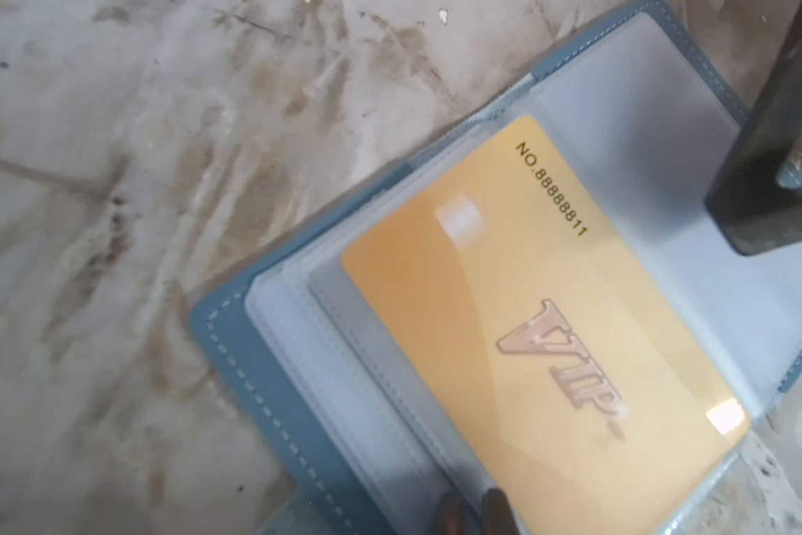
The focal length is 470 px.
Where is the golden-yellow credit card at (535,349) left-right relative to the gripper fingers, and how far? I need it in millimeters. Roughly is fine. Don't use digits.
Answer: Right by fifteen millimetres
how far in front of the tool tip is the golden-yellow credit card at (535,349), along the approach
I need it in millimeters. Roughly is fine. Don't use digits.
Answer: Twenty-three millimetres
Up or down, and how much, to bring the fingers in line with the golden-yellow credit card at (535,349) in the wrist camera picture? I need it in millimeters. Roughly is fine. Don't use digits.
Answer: Up by twenty-three millimetres
